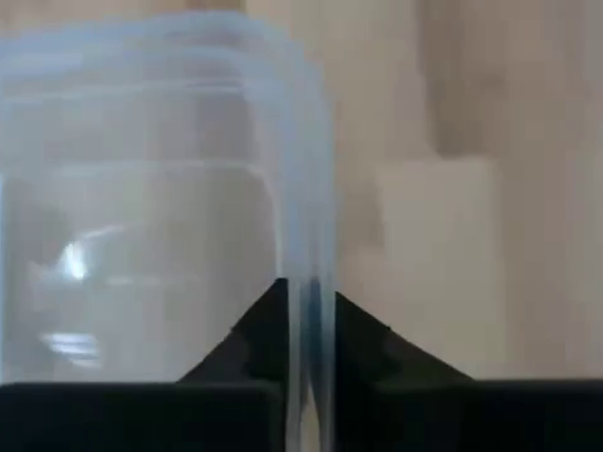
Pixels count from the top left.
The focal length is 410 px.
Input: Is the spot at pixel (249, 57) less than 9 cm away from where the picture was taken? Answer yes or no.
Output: No
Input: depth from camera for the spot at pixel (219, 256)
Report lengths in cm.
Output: 16.0 cm
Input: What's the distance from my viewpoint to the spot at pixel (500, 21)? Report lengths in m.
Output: 0.170 m
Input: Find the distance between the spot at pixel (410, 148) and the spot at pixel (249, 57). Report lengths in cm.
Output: 7.6 cm
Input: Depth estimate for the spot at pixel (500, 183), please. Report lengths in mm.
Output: 165 mm
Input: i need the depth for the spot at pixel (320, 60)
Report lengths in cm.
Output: 16.9 cm
